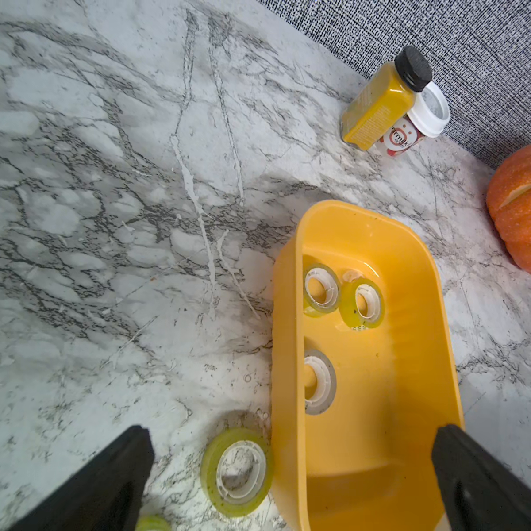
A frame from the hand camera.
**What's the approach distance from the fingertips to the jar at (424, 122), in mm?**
318 millimeters

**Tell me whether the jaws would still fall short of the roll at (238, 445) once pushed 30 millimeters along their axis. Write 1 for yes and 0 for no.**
1

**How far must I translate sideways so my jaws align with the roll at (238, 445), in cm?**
Left 3.3 centimeters

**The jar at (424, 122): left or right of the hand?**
Right

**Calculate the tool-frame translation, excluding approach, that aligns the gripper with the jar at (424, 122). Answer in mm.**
Right 159 millimeters, then up 75 millimeters

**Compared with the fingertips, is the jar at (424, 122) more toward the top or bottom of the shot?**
Top

